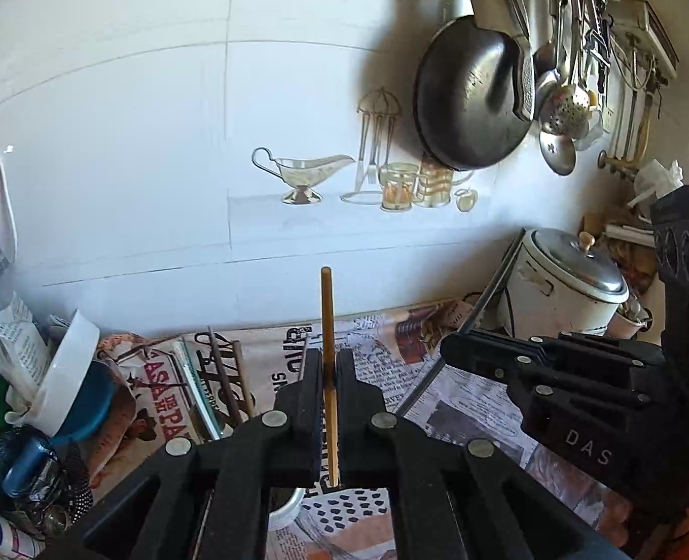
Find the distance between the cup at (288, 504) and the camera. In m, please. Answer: 0.233m
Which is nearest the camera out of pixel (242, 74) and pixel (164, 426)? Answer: Pixel (242, 74)
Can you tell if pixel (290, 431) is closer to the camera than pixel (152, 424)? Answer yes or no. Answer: Yes
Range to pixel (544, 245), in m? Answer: 0.488m
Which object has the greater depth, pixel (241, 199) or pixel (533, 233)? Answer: Pixel (533, 233)
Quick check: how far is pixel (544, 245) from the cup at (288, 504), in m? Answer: 0.562m
